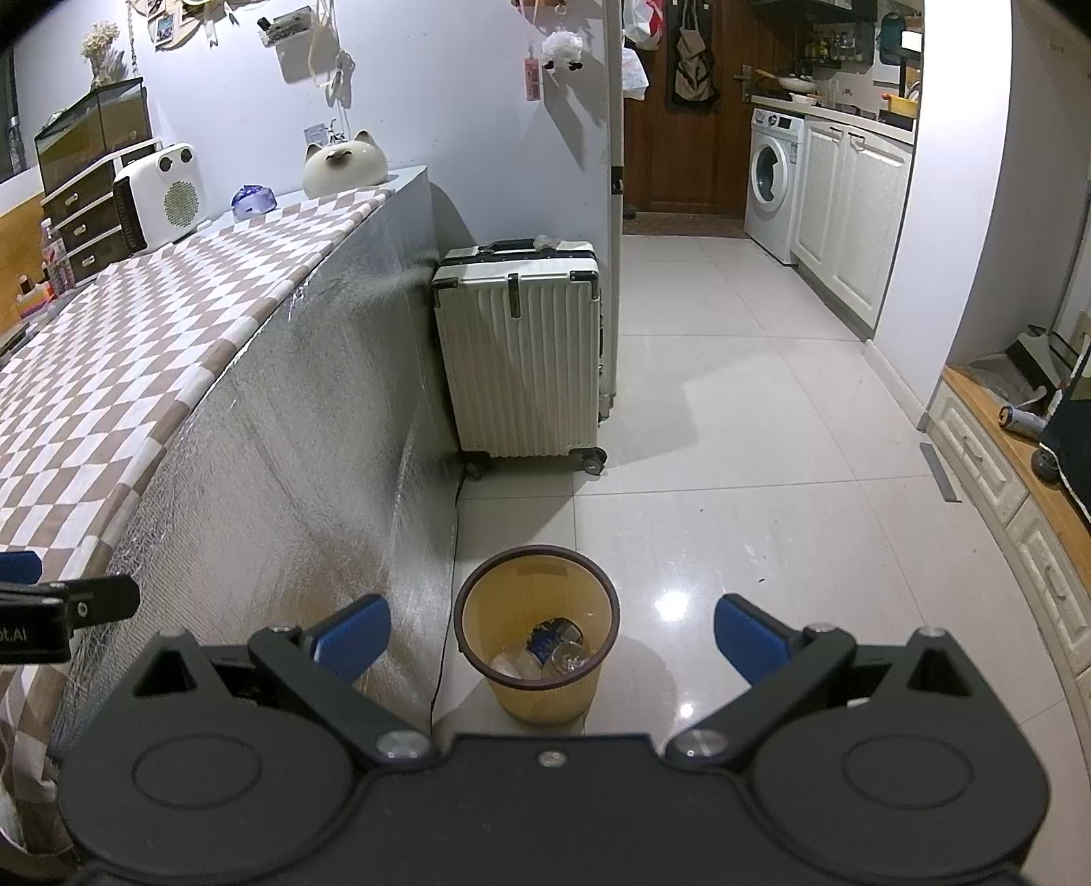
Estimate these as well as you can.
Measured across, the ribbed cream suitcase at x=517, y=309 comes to 340mm.
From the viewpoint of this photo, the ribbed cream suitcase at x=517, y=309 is 994mm away.
